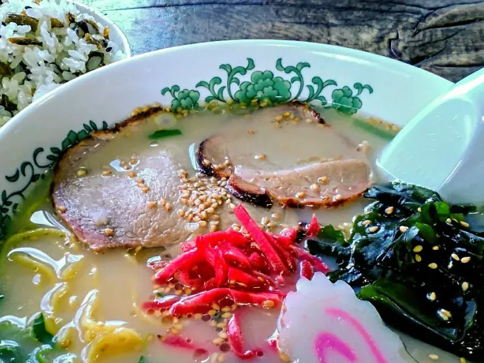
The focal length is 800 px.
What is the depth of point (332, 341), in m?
0.246
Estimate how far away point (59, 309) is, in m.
0.258
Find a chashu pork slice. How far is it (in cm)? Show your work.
Pixel: (286, 177)
Edge pixels: (196, 155), (369, 177)
Apparent span = sqrt((369 - 196)**2 + (177 - 155)**2) = 174 px
Actual span ~ 6.5 cm
Depth = focal length * actual span / apparent span = 800 * 6.5 / 174 = 29.9 cm
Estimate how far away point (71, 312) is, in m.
0.257
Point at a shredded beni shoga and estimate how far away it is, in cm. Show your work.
Pixel: (232, 274)
Edge pixels: (144, 310), (318, 230)
Apparent span = sqrt((318 - 144)**2 + (310 - 230)**2) = 192 px
Actual span ~ 6.3 cm
Depth = focal length * actual span / apparent span = 800 * 6.3 / 192 = 26.2 cm
